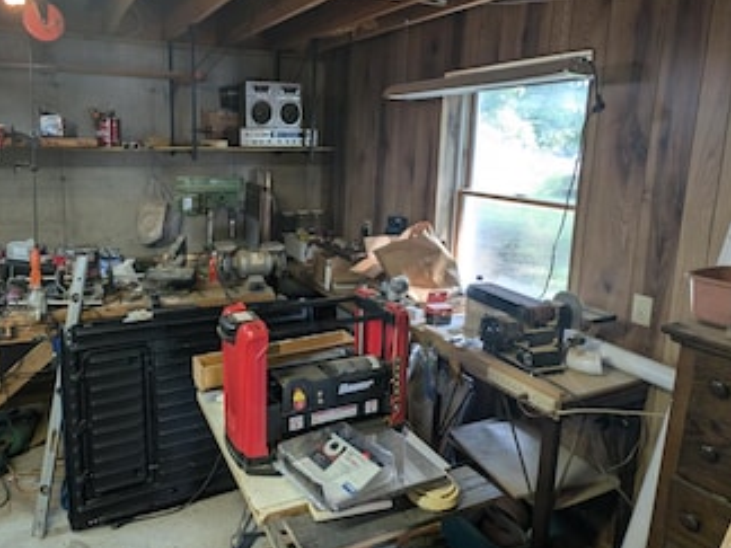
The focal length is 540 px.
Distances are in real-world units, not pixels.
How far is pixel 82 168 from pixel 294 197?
1.56 metres

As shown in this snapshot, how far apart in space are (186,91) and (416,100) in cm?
165

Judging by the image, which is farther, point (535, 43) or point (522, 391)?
point (535, 43)

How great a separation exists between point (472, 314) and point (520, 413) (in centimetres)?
60

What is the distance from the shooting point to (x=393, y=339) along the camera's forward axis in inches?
68.7

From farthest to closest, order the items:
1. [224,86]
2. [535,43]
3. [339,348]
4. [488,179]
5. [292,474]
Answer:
[224,86] → [488,179] → [535,43] → [339,348] → [292,474]

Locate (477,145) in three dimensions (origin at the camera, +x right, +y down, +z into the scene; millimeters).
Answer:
(584, -712, 3001)

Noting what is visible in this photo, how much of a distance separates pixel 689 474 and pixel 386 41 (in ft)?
9.10

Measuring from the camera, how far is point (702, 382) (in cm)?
156

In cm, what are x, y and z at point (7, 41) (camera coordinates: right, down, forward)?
(-224, -145, 302)

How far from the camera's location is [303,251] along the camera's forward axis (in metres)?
3.66

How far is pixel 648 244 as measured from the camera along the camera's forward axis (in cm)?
218

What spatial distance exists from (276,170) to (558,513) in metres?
2.82

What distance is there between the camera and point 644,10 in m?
2.05

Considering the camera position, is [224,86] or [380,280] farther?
[224,86]

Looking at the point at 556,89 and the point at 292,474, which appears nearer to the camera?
the point at 292,474

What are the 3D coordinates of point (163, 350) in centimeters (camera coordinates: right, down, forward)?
(-91, 33, 233)

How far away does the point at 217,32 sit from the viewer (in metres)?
3.50

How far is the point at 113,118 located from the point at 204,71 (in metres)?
0.83

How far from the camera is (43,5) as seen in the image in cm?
214

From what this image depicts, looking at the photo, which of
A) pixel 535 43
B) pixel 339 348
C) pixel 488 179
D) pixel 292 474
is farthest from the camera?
pixel 488 179

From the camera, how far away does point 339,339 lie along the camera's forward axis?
1.81m

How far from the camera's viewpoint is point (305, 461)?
1407 millimetres
